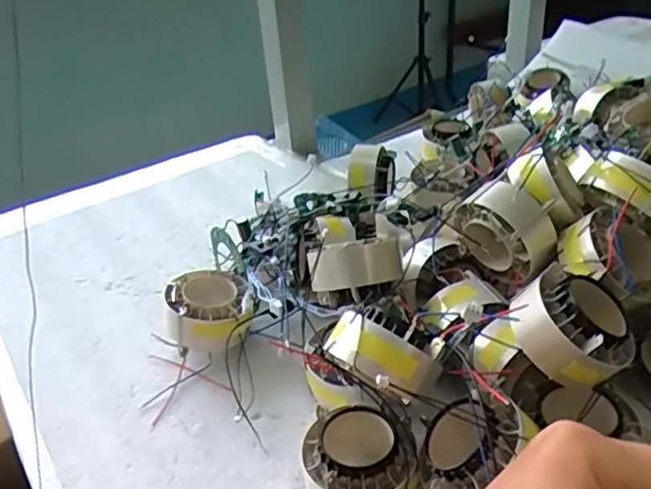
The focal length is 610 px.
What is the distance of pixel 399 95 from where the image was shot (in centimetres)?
271.9

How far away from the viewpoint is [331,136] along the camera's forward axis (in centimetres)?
127.8

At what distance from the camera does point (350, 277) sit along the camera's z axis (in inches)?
15.79

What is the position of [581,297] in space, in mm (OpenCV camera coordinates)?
(143, 29, 341)

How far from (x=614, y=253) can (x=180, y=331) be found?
0.29 meters

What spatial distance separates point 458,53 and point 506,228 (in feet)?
8.48

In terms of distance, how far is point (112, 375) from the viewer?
0.45 meters

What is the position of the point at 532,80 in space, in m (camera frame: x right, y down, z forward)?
(0.266, -0.210, 0.784)

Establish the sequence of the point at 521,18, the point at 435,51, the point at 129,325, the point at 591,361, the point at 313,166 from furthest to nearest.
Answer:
the point at 435,51
the point at 521,18
the point at 313,166
the point at 129,325
the point at 591,361

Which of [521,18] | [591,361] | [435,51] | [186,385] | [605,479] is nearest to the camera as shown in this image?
[605,479]

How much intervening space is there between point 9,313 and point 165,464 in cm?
24.5

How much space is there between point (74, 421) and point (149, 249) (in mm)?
207

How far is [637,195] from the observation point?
14.79 inches

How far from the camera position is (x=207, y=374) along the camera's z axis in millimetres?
448

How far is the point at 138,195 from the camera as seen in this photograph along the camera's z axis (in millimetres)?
680

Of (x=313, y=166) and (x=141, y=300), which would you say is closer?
(x=141, y=300)

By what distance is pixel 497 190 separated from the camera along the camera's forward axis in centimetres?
41.0

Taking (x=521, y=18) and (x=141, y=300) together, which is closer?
(x=141, y=300)

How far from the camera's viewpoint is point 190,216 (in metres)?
0.64

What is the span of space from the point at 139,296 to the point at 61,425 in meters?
0.14

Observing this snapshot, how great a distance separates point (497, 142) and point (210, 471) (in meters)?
0.34

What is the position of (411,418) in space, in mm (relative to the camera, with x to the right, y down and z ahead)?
(50, 101, 354)

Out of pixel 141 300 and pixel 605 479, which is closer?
pixel 605 479
